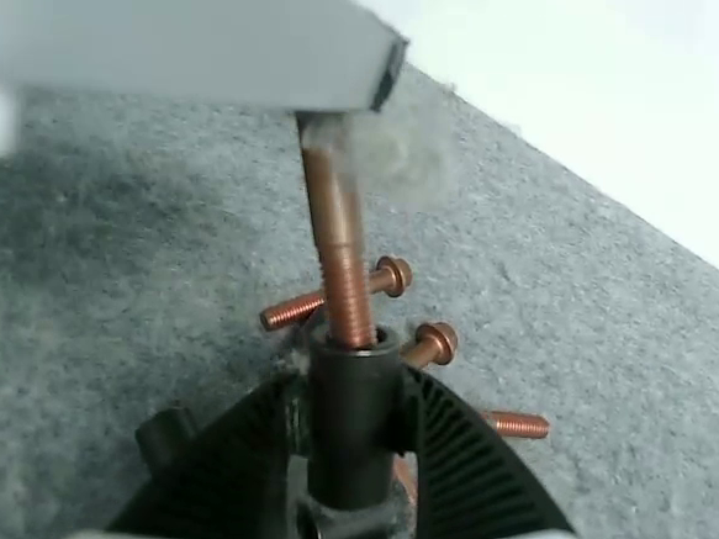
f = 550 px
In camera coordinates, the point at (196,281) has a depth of two hundred thirty-six millimetres.
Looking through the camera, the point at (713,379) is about three hundred seven millimetres away.
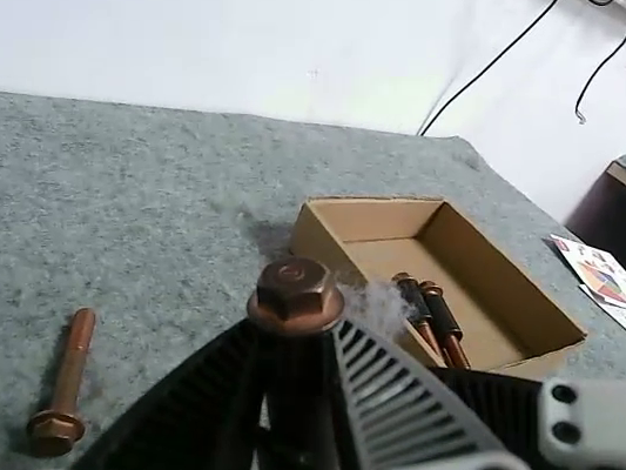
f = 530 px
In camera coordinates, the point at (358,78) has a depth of six hundred fifty-five millimetres.
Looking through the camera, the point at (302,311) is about one hundred sixteen millimetres away.
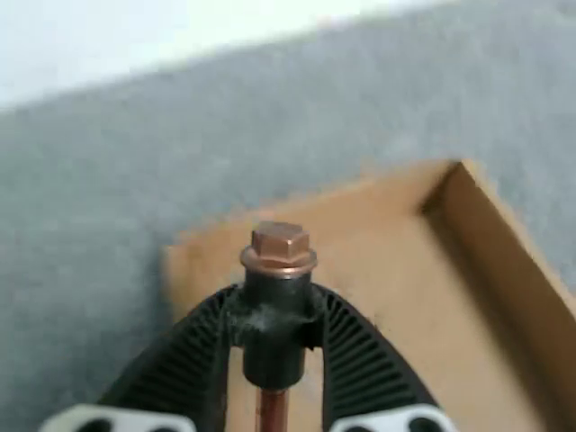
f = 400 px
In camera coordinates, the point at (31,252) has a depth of two hundred forty-one millimetres.
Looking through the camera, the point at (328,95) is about three hundred fourteen millimetres away.
